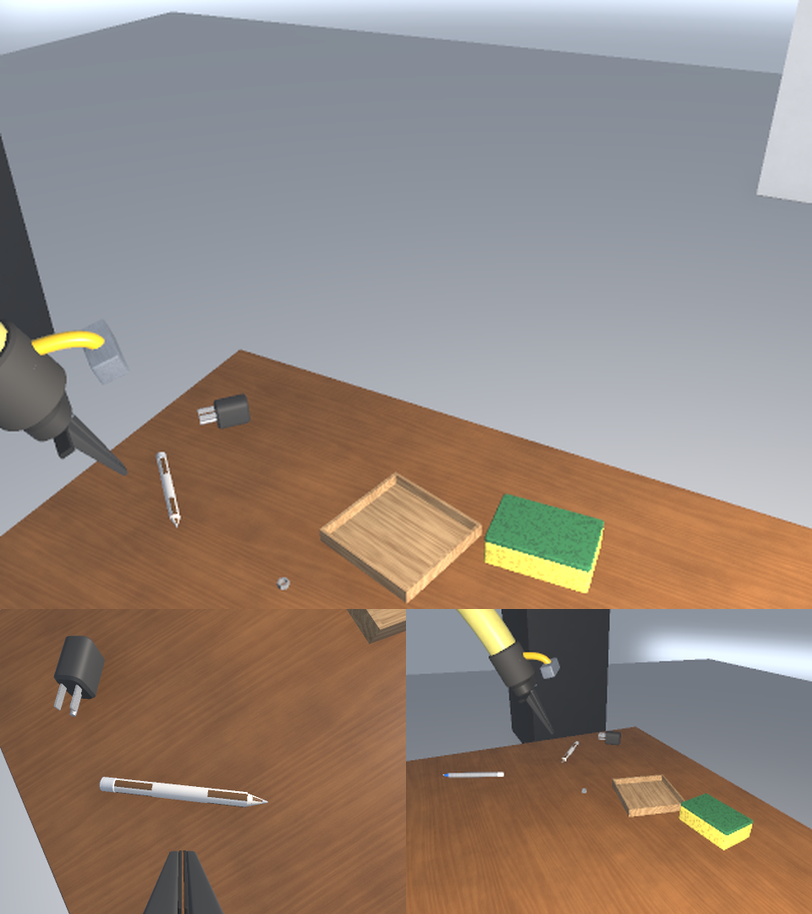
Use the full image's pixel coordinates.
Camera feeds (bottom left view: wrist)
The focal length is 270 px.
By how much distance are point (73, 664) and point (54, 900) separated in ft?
2.599

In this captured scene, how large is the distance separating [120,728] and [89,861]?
0.098 metres

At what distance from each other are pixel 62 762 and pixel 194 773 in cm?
10.2

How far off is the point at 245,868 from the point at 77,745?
0.151 meters

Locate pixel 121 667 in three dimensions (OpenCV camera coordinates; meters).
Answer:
(-0.068, -0.078, 0.222)

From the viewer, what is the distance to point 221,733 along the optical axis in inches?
7.92

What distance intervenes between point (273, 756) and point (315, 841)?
60 millimetres

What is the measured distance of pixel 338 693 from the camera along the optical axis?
0.666 feet

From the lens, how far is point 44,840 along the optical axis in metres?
0.189

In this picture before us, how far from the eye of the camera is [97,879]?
0.589ft

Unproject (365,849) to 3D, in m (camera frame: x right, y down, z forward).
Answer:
(0.099, 0.053, 0.175)

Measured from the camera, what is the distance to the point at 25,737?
212 mm

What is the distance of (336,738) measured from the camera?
19.4 centimetres

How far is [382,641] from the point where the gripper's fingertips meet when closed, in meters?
0.210

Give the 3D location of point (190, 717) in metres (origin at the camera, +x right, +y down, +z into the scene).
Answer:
(-0.010, -0.034, 0.206)

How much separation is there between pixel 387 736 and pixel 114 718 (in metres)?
0.194

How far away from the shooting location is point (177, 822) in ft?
0.611

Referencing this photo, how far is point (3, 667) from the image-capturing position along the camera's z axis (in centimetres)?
23.2

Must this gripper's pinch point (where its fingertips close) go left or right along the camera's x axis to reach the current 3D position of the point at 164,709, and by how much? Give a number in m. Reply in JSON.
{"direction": "left", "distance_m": 0.020}

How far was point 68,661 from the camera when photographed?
189 mm
